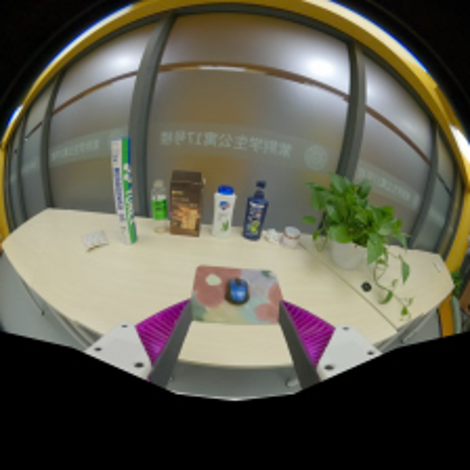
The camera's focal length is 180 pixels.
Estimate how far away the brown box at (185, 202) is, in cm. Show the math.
Actual size ≈ 11.0 cm
Endpoints: (171, 202), (201, 204)
Size in the image = √((201 − 171)² + (204 − 202)²) = 30 px
Distance from the camera = focal length × actual size / size in the image = 180 × 11.0 / 30 = 66.0 cm
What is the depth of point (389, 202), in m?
0.844
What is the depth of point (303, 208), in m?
0.892
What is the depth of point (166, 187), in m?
0.834
